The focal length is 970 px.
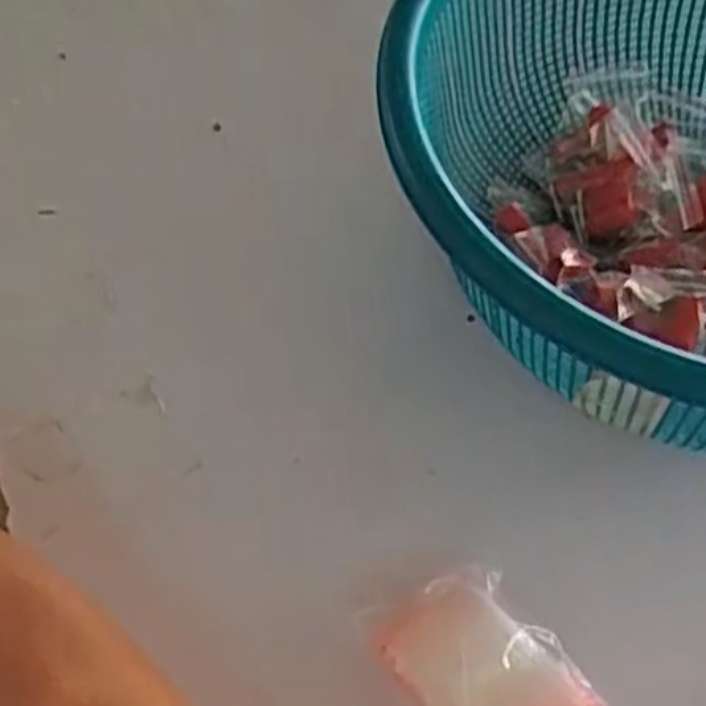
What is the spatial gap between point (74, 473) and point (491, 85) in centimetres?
27.1

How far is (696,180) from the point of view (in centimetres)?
46.6

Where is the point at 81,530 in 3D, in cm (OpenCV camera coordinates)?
(-10.8, 7.2, 39.0)

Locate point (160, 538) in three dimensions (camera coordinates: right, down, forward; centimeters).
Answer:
(-7.6, 7.5, 38.6)

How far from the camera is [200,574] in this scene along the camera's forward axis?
37.5 centimetres

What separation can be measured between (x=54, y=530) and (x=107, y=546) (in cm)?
2.3

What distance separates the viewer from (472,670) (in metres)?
0.340

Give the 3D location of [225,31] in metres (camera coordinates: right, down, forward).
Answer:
(-0.079, -0.199, 0.666)

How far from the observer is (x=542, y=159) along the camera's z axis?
1.615ft

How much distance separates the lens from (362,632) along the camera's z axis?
1.163 ft

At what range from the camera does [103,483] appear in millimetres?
402

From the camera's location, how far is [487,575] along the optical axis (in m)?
0.363

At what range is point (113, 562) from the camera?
1.235ft

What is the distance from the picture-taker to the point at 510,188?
0.480m
